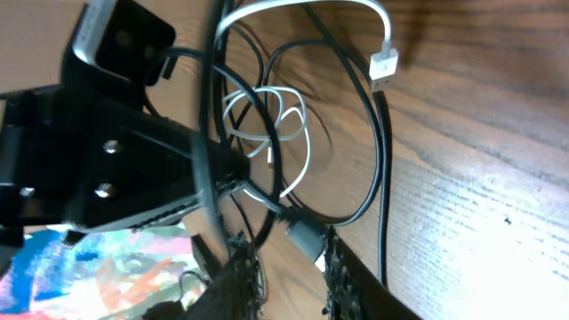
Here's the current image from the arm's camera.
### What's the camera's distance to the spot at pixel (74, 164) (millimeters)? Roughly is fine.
135

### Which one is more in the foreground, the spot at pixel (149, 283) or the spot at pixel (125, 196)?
spot at pixel (125, 196)

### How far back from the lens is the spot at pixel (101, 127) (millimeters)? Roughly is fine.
135

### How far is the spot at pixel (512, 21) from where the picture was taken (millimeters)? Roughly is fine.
124

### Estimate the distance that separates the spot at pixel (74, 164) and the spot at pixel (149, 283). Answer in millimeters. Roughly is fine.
1117

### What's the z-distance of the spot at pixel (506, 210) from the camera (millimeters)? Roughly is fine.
142

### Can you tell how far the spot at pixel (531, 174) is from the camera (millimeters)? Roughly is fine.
130

